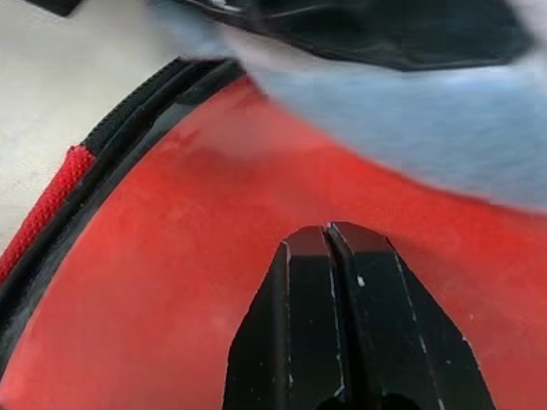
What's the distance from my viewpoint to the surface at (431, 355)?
~6.6 cm
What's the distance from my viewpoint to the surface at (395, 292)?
~7.4 cm
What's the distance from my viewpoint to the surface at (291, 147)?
~11.2 cm
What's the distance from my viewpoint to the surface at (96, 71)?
~14.2 cm
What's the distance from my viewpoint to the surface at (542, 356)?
~9.2 cm
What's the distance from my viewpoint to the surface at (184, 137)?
~11.5 cm
